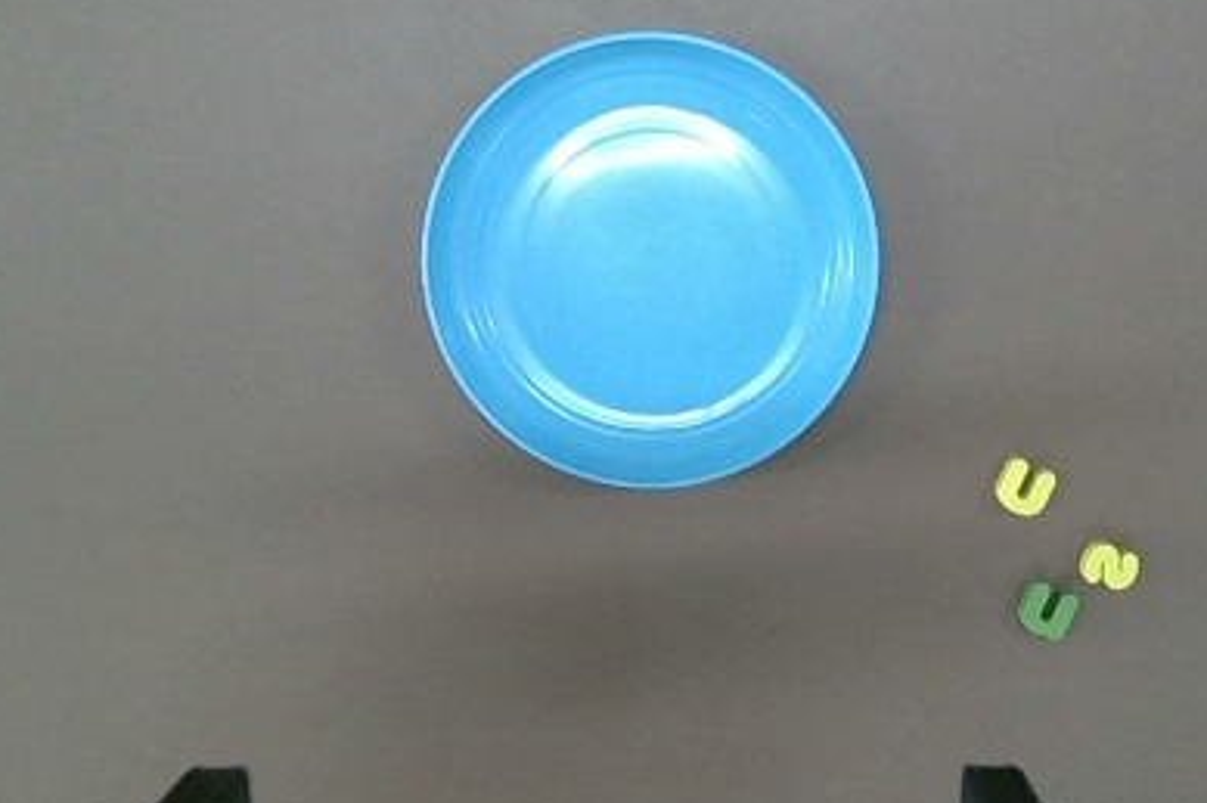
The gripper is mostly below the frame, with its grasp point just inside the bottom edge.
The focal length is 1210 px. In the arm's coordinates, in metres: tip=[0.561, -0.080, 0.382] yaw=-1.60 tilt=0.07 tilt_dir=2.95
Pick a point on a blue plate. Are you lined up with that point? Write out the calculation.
Blue plate: at (653, 218)
Spot straight below the gripper: (672, 345)
Offset right in the picture ≈ -0.008 m
Offset up in the picture ≈ 0.057 m
Picture right, in the arm's axes = (cos(yaw), sin(yaw)) = (cos(-1.60), sin(-1.60)) = (-0.029, -1.000)
Picture up, in the arm's axes = (-sin(yaw), cos(yaw)) = (1.000, -0.029)
Move = offset right * picture right + offset up * picture up = -0.008 * (-0.029, -1.000) + 0.057 * (1.000, -0.029) = (0.057, 0.006) m
Target = tip + move = (0.561, -0.080) + (0.057, 0.006) = (0.618, -0.074) m
Distance to move = sqrt(0.057^2 + 0.006^2) = 0.057 m
Lined up (within 0.02 m)? 0.057 >= 0.02, so no
